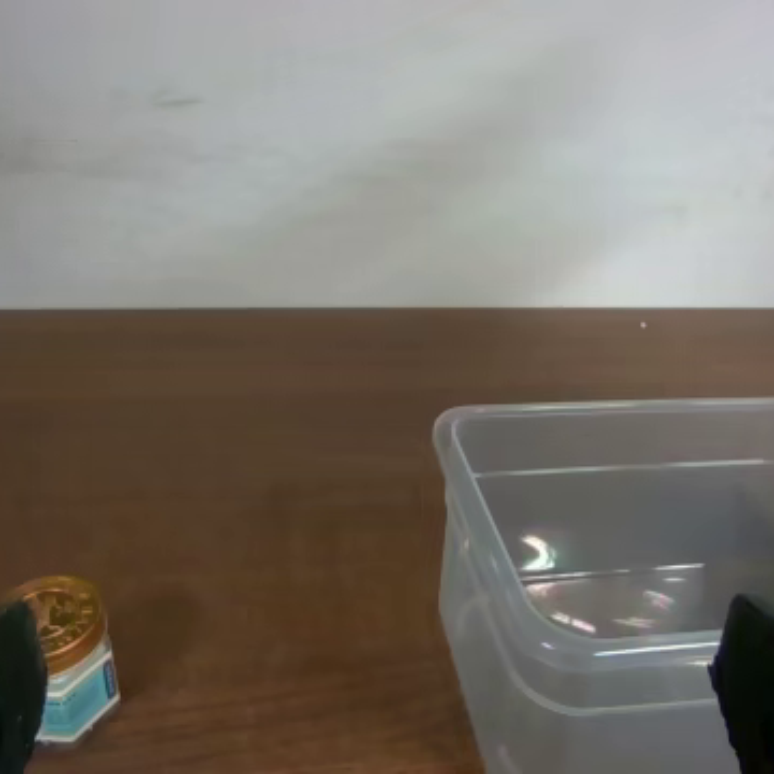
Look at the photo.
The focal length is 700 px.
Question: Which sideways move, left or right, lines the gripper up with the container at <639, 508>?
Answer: right

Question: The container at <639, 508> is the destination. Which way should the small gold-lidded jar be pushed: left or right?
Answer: right

